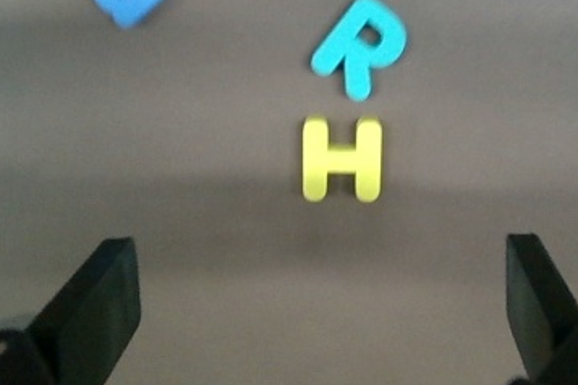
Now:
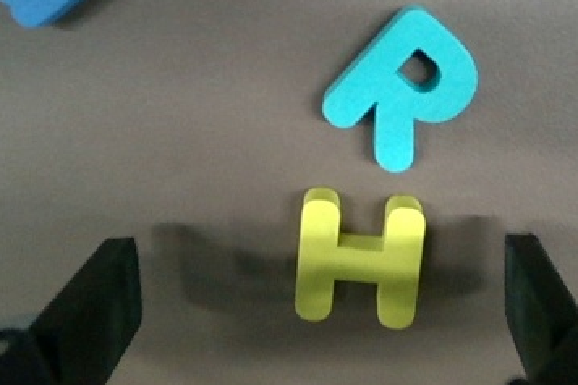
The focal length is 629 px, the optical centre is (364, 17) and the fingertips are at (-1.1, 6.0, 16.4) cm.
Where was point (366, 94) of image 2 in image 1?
[337, 52]
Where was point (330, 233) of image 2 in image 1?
[322, 143]
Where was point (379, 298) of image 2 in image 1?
[357, 182]
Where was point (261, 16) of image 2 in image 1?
[269, 8]
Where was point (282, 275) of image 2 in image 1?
[292, 173]
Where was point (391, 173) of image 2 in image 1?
[357, 102]
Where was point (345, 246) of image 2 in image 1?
[333, 150]
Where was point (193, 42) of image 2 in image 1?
[226, 28]
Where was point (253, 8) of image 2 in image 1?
[263, 3]
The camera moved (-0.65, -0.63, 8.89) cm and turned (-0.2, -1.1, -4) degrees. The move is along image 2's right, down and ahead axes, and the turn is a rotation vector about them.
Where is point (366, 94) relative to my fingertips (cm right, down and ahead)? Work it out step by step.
Match in image 1: (337, 52)
Lens distortion: small
Without the rotation = (337, 52) rotated by (0.2, 1.1, 4) degrees = (347, 48)
Disparity in y = 48 - 94 = -46 px
Pixels from centre = 48 - 17 = 31 px
Depth = (focal length * move down - pixels from centre * move ahead) / disparity = (629 * (-0.63) - 31 * 8.89) / (-46) = (-396.27 - 275.59) / (-46) = -671.86 / (-46) = 14.6 cm
Right of the camera = (x - centre x) * depth / focal length = (366 - 364) * 14.6 / 629 = 0.0 cm
Down from the camera = (y - centre y) * depth / focal length = (94 - 17) * 14.6 / 629 = 1.8 cm
From the fingertips = (right, down, depth) - fingertips = (0.0, 1.8, 14.6) - (-1.1, 6.0, 16.4) = (1.1, -4.2, -1.8) cm
Would closing now pinch that exact spot? no
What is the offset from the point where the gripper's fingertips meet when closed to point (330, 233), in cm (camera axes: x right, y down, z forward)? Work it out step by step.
Match in image 1: (322, 143)
Lens distortion: small
Without the rotation = (322, 143) rotated by (0.2, 1.1, 4) degrees = (326, 138)
Disparity in y = 138 - 233 = -95 px
Pixels from centre = 138 - 17 = 121 px
Depth = (focal length * move down - pixels from centre * move ahead) / disparity = (629 * (-0.63) - 121 * 8.89) / (-95) = (-396.27 - 1075.69) / (-95) = -1471.96 / (-95) = 15.5 cm
Right of the camera = (x - centre x) * depth / focal length = (330 - 364) * 15.5 / 629 = -0.8 cm
Down from the camera = (y - centre y) * depth / focal length = (233 - 17) * 15.5 / 629 = 5.3 cm
From the fingertips = (right, down, depth) - fingertips = (-0.8, 5.3, 15.5) - (-1.1, 6.0, 16.4) = (0.3, -0.7, -0.9) cm
Would closing now pinch that exact spot? yes
